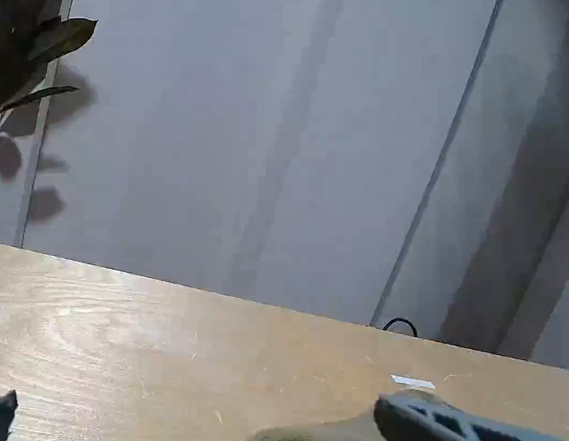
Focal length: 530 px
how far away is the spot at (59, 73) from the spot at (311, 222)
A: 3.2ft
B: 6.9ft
A
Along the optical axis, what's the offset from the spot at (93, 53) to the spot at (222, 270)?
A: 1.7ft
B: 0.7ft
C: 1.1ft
C
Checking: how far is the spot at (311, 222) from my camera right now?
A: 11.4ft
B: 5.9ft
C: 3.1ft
B
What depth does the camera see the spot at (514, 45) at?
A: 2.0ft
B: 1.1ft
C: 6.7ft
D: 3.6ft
C
